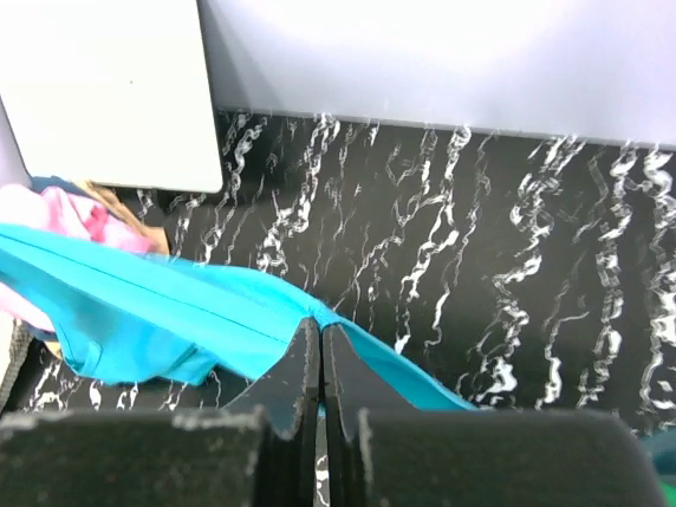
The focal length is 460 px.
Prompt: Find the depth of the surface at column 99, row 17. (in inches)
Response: Approx. 25.8 inches.

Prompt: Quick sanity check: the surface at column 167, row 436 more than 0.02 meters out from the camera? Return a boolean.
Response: True

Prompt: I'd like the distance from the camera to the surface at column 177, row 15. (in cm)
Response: Approx. 61.9 centimeters.

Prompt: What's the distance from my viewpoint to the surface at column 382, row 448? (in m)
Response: Approx. 0.032 meters.

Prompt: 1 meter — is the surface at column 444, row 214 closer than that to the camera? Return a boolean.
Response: True

